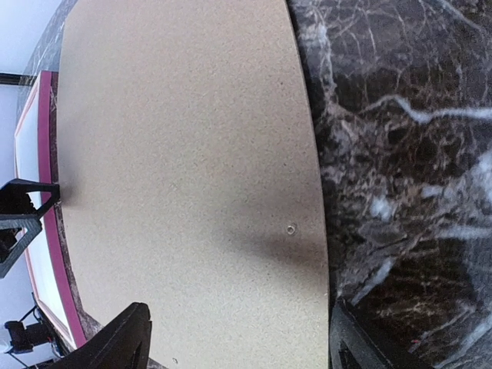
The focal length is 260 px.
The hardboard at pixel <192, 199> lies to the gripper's left.
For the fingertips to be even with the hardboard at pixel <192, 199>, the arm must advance 5.6 centimetres.
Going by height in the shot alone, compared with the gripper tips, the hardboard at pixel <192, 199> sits higher.
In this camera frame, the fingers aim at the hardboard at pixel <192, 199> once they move up.
